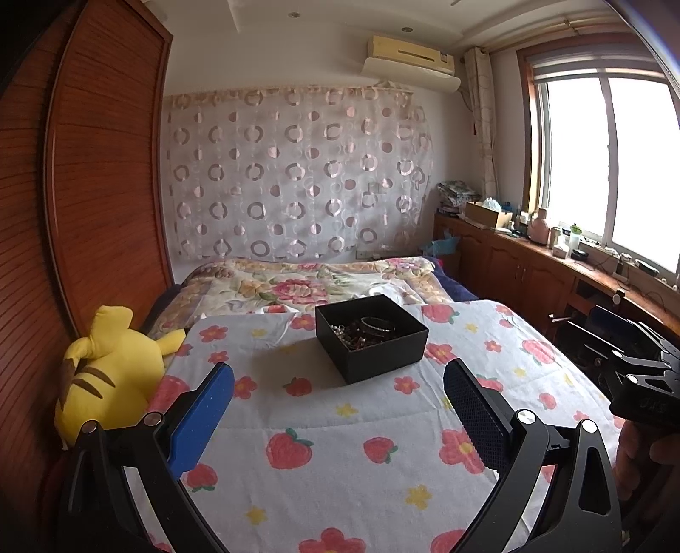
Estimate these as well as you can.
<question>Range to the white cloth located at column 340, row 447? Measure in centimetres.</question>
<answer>I'd estimate 24.3 cm.</answer>
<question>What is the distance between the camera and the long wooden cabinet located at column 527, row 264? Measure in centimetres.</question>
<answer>Close to 128.5 cm.</answer>
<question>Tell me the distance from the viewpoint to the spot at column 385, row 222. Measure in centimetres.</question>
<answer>Close to 221.7 cm.</answer>
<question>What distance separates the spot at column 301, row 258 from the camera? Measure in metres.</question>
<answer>Maybe 2.244 m.</answer>
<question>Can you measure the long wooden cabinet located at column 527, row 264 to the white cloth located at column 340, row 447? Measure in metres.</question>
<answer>Roughly 1.579 m in a straight line.</answer>
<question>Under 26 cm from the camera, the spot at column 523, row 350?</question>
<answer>No.</answer>
